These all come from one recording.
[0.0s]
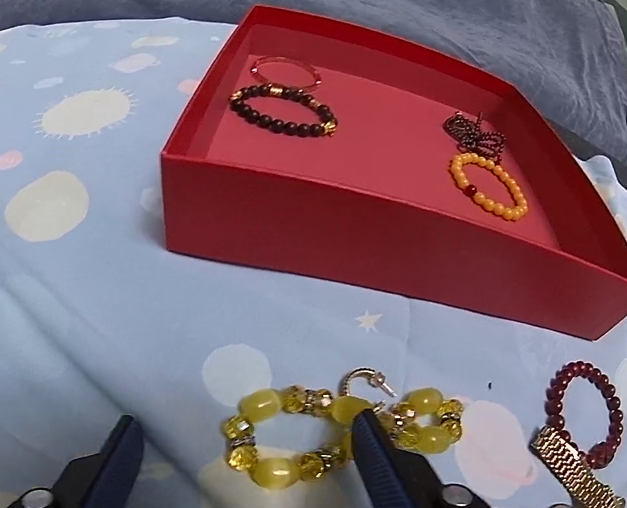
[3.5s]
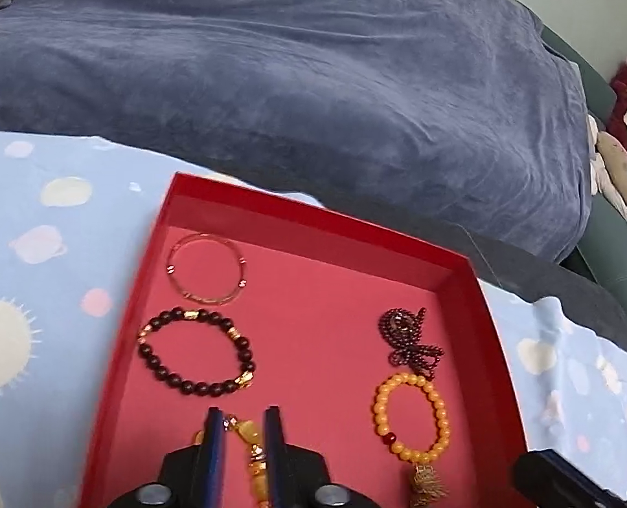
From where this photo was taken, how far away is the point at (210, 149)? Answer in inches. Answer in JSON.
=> {"value_in": 29.0}
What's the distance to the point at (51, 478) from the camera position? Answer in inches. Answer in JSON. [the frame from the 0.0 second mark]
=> {"value_in": 3.4}
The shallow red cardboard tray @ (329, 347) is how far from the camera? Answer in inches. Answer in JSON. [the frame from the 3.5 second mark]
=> {"value_in": 10.2}
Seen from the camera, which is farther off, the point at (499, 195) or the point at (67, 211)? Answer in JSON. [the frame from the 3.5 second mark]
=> {"value": "point at (499, 195)"}
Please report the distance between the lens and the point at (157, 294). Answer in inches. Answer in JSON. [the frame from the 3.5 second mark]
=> {"value_in": 9.2}
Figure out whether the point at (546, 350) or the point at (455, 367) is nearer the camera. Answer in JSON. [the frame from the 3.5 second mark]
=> {"value": "point at (455, 367)"}
